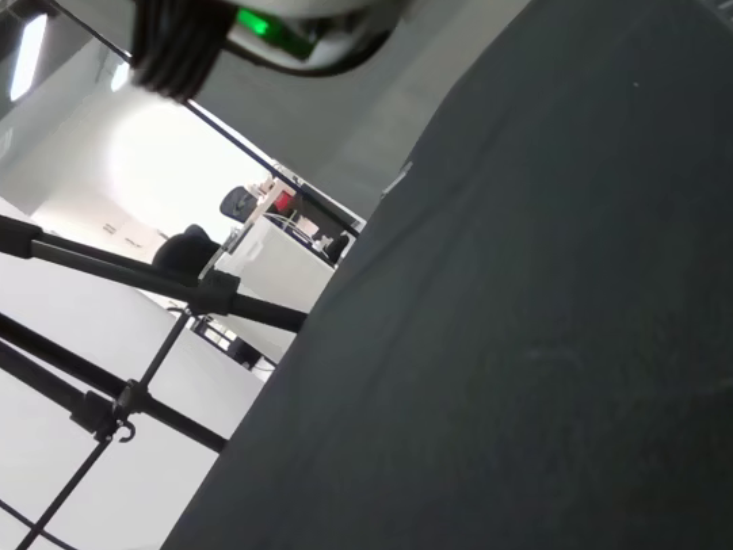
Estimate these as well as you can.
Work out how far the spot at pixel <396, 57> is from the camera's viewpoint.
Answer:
6.2 ft
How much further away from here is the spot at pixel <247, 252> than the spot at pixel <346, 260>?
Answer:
5.6 ft
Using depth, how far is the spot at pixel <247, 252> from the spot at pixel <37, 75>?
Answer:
16.6 ft
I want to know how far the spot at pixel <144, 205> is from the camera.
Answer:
22.0 ft
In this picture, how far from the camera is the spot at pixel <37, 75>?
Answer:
21.8 ft
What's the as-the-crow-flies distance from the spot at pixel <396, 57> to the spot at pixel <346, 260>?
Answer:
4.2 ft
